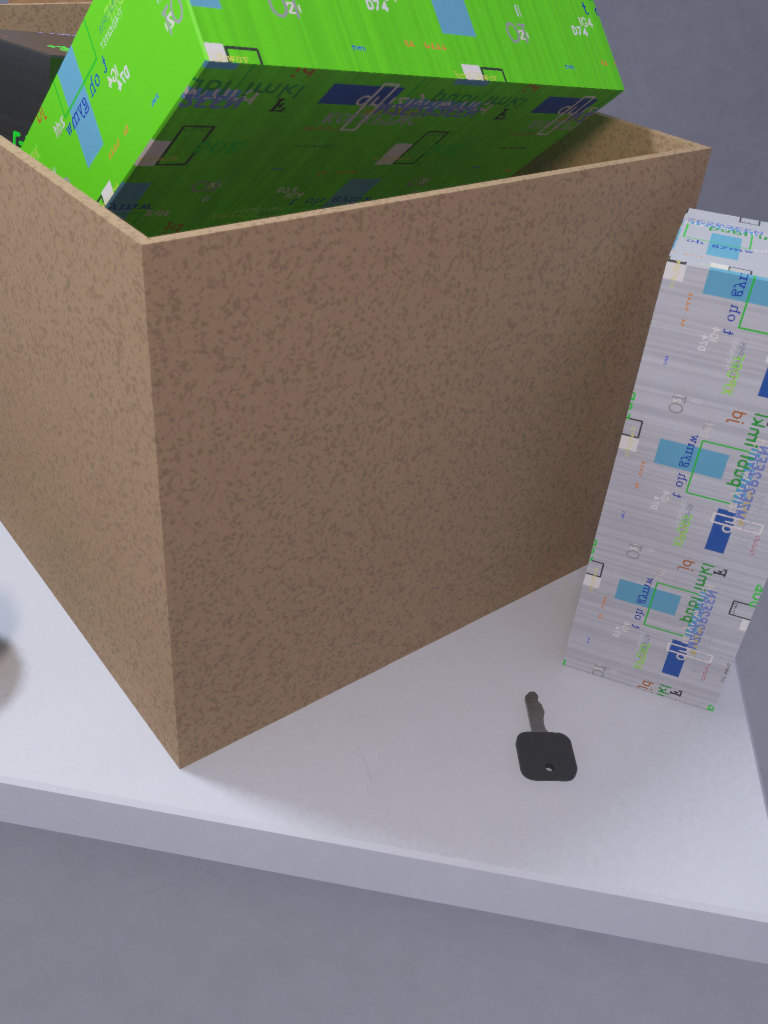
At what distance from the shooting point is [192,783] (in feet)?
1.252

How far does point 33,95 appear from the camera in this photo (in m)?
0.424

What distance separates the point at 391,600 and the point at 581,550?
13.6 centimetres

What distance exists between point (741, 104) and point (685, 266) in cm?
366.7

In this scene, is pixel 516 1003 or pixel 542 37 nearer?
pixel 542 37

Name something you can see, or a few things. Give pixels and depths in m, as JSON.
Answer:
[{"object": "box", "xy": [687, 478], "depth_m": 0.378}]

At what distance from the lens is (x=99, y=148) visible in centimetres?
34.5

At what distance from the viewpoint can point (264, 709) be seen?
1.318 feet

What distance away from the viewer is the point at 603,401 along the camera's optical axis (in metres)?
0.445

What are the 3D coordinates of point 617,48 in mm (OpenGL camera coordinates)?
(829, 1646, -3359)

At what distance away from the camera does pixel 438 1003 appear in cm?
116.4

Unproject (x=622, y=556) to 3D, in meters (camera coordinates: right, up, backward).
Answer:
(0.103, -0.019, -0.408)

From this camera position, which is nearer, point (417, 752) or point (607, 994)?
point (417, 752)

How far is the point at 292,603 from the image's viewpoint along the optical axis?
37.8 centimetres

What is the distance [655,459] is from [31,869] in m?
1.175

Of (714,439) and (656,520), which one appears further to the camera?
(656,520)

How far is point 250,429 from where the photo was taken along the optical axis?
12.49 inches

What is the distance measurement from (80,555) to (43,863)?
103.8cm
